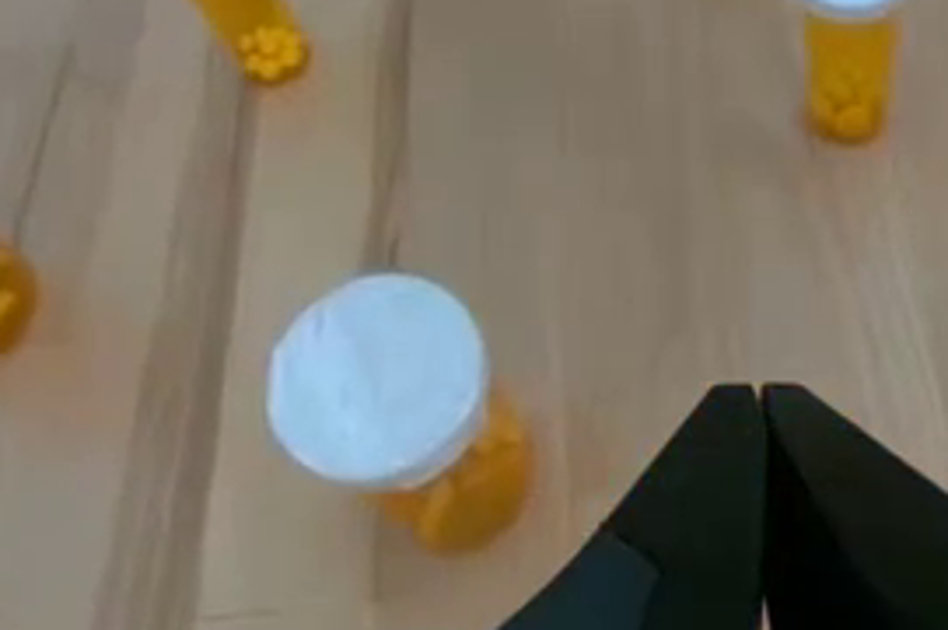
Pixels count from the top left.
Operator: How wide does the hand have to open to take the small amber medicine bottle at (393, 414)?
Robot: ~0.039 m
Operator: Tell me the distance between the camera and the small amber medicine bottle at (393, 414).
Robot: ~0.222 m
